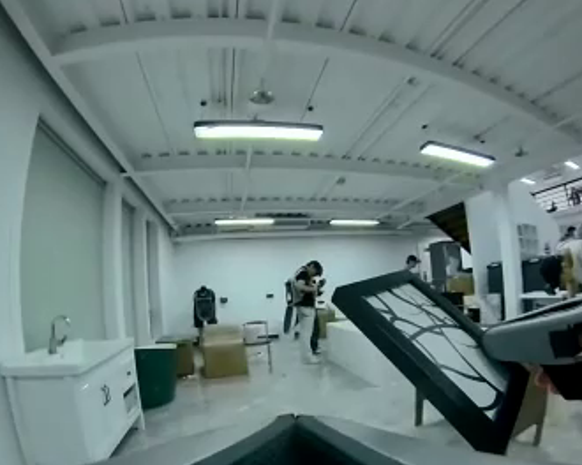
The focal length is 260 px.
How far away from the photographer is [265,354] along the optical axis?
433.5 centimetres

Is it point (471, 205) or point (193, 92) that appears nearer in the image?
point (193, 92)

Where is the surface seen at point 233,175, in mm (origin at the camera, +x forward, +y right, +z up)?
(3882, -833, 853)

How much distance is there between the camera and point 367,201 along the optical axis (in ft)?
16.664

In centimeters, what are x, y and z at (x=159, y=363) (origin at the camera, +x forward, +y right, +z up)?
(223.9, -132.3, -126.1)

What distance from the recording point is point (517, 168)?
11.126 feet

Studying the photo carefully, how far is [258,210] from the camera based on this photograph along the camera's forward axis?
15.748 ft

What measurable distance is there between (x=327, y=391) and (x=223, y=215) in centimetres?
348.0

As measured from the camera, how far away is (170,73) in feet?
6.485

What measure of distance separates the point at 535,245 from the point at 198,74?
19.965 feet

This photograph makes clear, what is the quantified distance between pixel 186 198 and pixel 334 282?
311.7 cm

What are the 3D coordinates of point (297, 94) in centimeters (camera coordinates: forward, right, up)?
(244.2, 5.6, 131.4)

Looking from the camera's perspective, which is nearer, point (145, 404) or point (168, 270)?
point (145, 404)

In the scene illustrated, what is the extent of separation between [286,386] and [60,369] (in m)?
2.396

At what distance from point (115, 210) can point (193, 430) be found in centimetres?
260.8

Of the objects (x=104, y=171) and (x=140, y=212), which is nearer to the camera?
(x=104, y=171)

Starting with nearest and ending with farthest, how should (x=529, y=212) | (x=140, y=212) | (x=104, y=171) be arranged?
(x=104, y=171)
(x=140, y=212)
(x=529, y=212)

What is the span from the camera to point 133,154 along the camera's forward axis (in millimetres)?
3007

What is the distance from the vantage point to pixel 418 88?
7.651 ft

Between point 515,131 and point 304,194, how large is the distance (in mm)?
3428

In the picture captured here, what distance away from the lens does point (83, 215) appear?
2.354 m

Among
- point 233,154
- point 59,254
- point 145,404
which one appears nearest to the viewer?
point 59,254

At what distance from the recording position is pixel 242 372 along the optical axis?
3.292m
